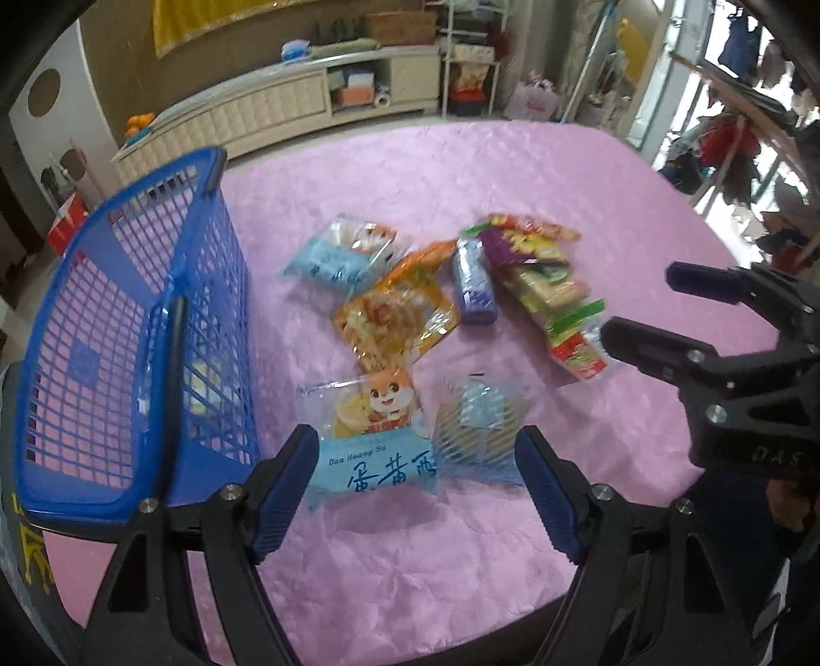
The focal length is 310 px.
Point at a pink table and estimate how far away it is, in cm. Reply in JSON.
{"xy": [410, 169], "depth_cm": 33.9}
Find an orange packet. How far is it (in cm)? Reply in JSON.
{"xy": [395, 318], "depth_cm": 21.6}
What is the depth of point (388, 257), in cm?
22.3
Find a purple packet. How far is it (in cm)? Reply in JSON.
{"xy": [474, 282], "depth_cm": 22.9}
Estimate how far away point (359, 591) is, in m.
0.144
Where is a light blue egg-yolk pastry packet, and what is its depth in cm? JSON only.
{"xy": [374, 451], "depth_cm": 15.1}
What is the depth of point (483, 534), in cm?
16.3
